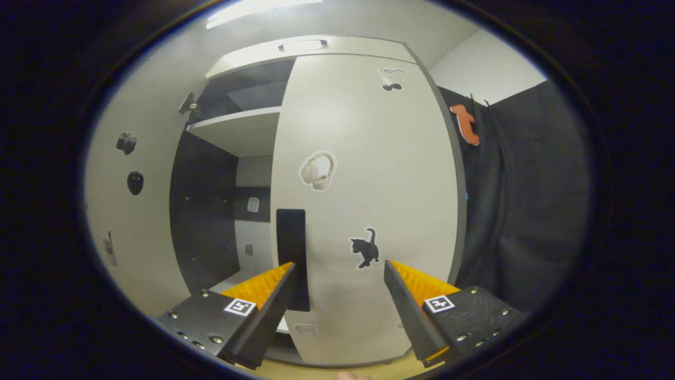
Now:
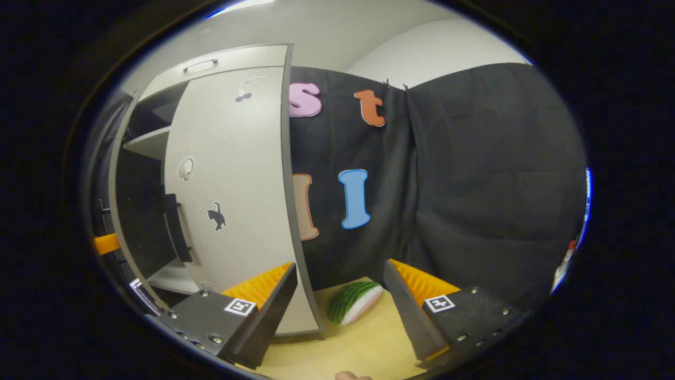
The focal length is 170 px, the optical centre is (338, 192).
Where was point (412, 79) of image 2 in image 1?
[490, 95]
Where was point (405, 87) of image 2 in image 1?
[487, 104]
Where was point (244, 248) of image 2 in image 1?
hidden
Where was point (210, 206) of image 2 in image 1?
[358, 232]
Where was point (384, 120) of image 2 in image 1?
[478, 139]
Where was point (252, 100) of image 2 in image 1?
[404, 92]
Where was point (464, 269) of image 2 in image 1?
[530, 299]
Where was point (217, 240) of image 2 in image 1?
[356, 281]
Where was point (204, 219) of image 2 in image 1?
[344, 252]
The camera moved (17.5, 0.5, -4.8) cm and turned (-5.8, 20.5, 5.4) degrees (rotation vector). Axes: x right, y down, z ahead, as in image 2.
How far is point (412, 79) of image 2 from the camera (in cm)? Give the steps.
In image 1: (490, 95)
Lens distortion: too large to triangulate
Depth: about 91.5 cm
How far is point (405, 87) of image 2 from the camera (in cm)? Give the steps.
In image 1: (487, 104)
Lens distortion: too large to triangulate
Depth: about 93.5 cm
